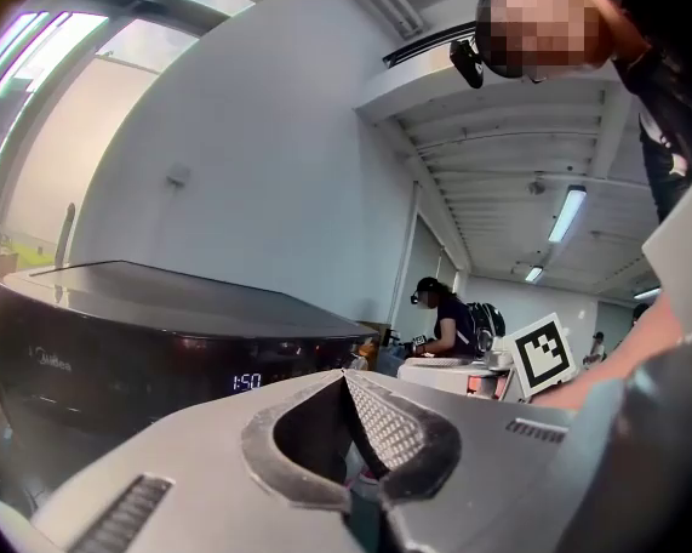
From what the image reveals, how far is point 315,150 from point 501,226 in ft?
10.811

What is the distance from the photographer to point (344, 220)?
51.52 inches

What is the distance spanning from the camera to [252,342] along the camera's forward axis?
0.175 m

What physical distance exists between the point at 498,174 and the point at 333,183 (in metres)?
2.011

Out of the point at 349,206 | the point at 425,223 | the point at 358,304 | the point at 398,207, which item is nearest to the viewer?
the point at 349,206

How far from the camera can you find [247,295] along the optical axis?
1.511 feet

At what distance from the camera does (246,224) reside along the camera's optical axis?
82.9cm

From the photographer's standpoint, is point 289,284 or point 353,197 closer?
point 289,284

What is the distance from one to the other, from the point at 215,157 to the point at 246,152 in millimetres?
164

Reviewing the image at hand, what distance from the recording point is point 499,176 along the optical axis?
5.411ft

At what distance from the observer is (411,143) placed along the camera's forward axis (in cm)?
168.8

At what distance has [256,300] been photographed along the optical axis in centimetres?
42.3

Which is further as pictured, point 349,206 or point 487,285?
point 487,285

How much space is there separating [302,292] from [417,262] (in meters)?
2.095

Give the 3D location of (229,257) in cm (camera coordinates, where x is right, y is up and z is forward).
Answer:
(-56.3, 9.3, 79.1)

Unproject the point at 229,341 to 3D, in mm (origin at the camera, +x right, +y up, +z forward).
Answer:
(-116, -65, 158)

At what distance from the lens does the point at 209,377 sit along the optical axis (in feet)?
0.462
